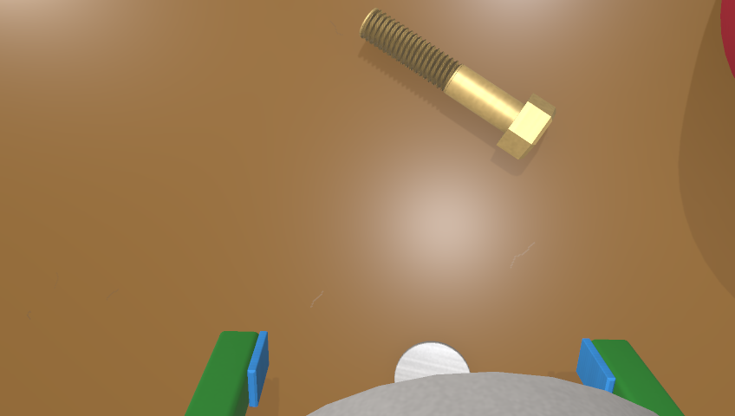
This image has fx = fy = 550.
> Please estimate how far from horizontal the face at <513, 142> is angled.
60 deg.
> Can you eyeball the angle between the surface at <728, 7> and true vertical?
8 deg.
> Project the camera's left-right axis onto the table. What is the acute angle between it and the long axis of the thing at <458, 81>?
35 deg.
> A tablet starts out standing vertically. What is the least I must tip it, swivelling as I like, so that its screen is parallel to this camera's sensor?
82 deg.
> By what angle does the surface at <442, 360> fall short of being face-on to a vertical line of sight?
0 deg.
